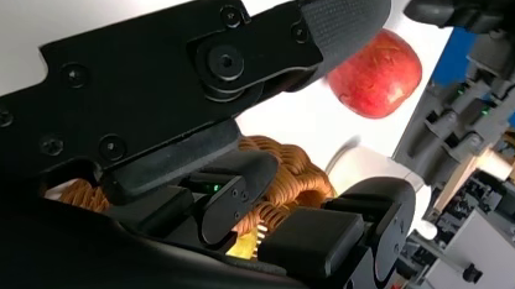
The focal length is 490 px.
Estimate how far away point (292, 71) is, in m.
0.091
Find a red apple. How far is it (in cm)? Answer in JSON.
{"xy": [378, 78], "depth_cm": 39.7}
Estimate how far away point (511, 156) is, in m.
1.624
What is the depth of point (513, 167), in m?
1.568
